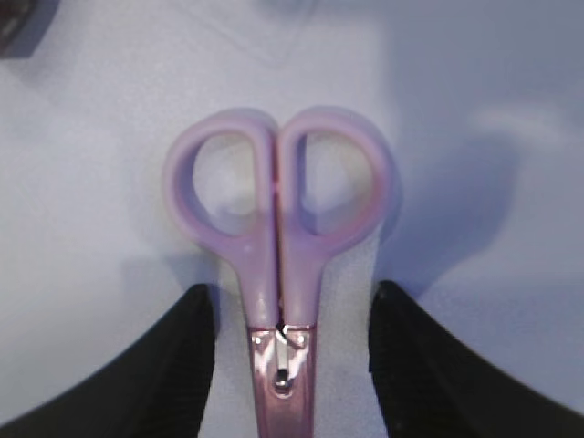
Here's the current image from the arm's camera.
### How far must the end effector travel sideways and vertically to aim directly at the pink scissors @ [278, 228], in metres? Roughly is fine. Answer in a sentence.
The lateral and vertical move bringing the gripper in line with the pink scissors @ [278, 228] is 0.00 meters to the left and 0.02 meters up.

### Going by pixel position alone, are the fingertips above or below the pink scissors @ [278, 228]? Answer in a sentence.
In the camera image, the fingertips are below the pink scissors @ [278, 228].

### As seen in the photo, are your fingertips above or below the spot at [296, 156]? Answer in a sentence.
The fingertips appear below the spot at [296, 156] in the photo.

